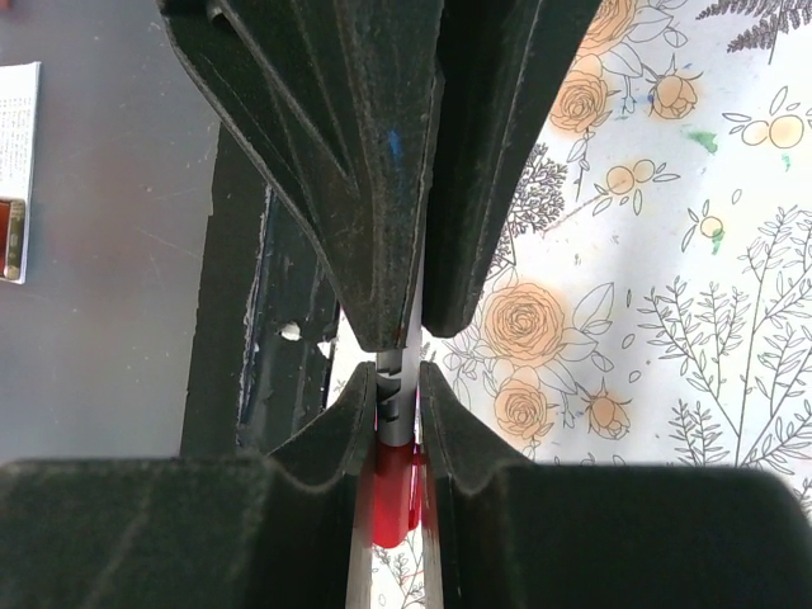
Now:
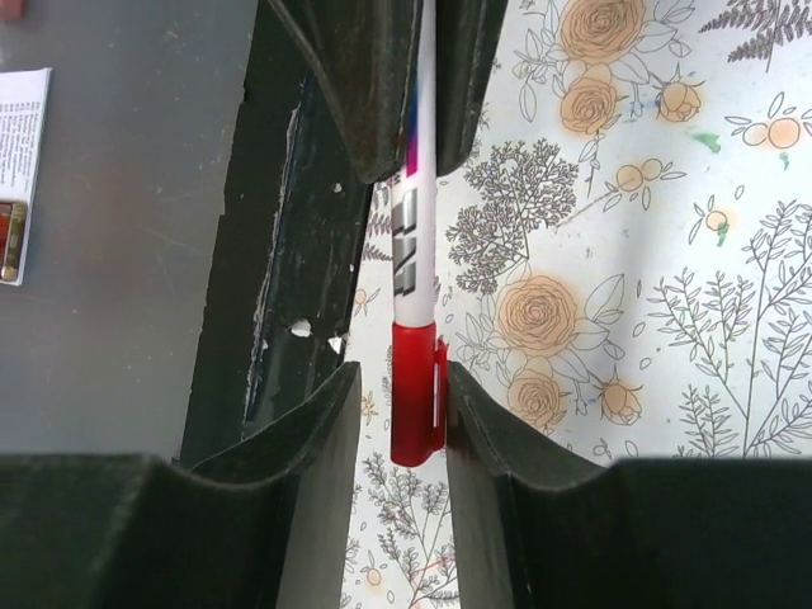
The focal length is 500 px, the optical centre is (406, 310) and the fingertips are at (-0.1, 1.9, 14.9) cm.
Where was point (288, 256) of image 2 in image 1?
[276, 259]
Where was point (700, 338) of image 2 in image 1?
[692, 351]
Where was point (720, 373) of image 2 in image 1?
[711, 389]
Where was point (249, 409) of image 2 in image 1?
[242, 411]
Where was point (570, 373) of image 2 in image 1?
[557, 385]
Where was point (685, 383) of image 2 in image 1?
[676, 398]
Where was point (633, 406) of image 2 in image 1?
[622, 420]
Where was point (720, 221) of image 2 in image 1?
[715, 227]
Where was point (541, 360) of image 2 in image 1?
[528, 371]
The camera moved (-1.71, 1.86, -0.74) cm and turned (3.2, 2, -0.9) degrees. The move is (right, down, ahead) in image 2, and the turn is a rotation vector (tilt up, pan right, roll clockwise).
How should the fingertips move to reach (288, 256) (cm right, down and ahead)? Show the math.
Same point in image 1: (276, 259)
Lens distortion: small
With the camera's turn undone = (276, 259) rotated by (-3.2, -2, 0.9) degrees = (258, 285)
Shift in x = 258 - 288 = -30 px
Pixels from centre = 258 - 406 = -148 px
Depth = (focal length · move right - pixels from centre · move ahead) / shift = (500 · (-1.71) - (-148) · (-0.74)) / (-30) = (-855 - 109.52) / (-30) = -964.52 / (-30) = 32.2 cm
Right of the camera = (x - centre x) · depth / focal length = (288 - 406) · 32.2 / 500 = -7.6 cm
Down from the camera = (y - centre y) · depth / focal length = (256 - 310) · 32.2 / 500 = -3.5 cm
Offset = (right, down, depth) - fingertips = (-7.6, -3.5, 32.2) - (-0.1, 1.9, 14.9) = (-7.5, -5.4, 17.3) cm
Is that point where the fingertips would close? no
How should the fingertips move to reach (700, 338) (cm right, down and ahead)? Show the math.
Same point in image 1: (692, 351)
Lens distortion: small
With the camera's turn undone = (692, 351) rotated by (-3.2, -2, 0.9) degrees = (670, 383)
Shift in y = 383 - 338 = 45 px
Pixels from centre = 383 - 310 = 73 px
Depth = (focal length · move down - pixels from centre · move ahead) / shift = (500 · 1.86 - 73 · (-0.74)) / 45 = (930 - (-54.02)) / 45 = 984.02 / 45 = 21.9 cm
Right of the camera = (x - centre x) · depth / focal length = (700 - 406) · 21.9 / 500 = 12.9 cm
Down from the camera = (y - centre y) · depth / focal length = (338 - 310) · 21.9 / 500 = 1.2 cm
Offset = (right, down, depth) - fingertips = (12.9, 1.2, 21.9) - (-0.1, 1.9, 14.9) = (13.0, -0.7, 7.0) cm
Is that point where the fingertips would close? no
